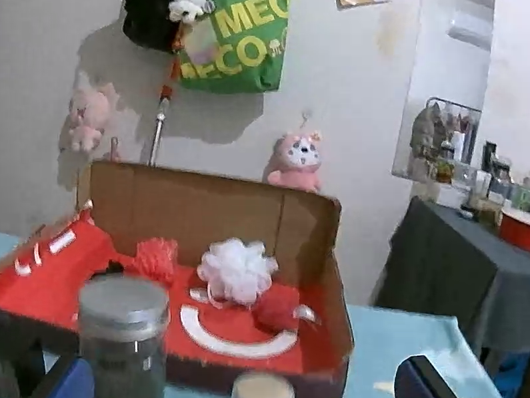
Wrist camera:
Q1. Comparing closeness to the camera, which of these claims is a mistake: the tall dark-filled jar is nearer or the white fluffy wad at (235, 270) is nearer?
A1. The white fluffy wad is nearer

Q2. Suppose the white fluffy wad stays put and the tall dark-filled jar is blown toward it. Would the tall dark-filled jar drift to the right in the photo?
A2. Yes

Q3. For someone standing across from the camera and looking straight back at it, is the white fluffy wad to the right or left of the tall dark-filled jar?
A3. Left

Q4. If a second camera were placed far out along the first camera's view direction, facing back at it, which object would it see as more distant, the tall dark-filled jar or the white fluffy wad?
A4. The tall dark-filled jar

